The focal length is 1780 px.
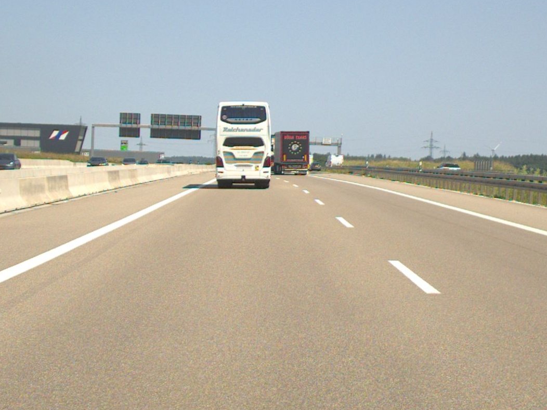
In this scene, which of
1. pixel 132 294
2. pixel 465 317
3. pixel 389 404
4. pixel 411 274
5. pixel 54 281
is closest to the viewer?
pixel 389 404

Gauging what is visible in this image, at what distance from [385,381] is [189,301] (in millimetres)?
6476

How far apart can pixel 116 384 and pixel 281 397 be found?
126 cm

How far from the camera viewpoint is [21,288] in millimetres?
19977

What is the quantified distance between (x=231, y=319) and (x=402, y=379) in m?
4.56

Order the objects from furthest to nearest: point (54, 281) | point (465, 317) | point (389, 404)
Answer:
point (54, 281)
point (465, 317)
point (389, 404)

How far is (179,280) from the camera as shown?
70.1 feet

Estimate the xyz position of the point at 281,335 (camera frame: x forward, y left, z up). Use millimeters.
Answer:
(15146, -63, -1102)

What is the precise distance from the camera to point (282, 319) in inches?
652

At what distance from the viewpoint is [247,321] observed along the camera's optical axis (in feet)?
53.3

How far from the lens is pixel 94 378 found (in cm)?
1213

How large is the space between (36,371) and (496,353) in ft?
11.9

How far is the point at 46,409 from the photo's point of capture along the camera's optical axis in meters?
10.7

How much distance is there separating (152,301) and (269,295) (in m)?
1.43

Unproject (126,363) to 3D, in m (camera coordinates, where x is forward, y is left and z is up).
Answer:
(13.07, 1.08, -1.15)

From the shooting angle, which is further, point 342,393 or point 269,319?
point 269,319

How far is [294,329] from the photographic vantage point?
15.6 metres

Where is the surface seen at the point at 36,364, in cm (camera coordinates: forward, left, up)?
(1296, 172, -115)

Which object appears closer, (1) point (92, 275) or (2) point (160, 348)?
(2) point (160, 348)

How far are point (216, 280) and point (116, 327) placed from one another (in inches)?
229

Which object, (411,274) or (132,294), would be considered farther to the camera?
(411,274)

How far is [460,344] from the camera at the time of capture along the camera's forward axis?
14313mm

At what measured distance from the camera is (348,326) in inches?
628
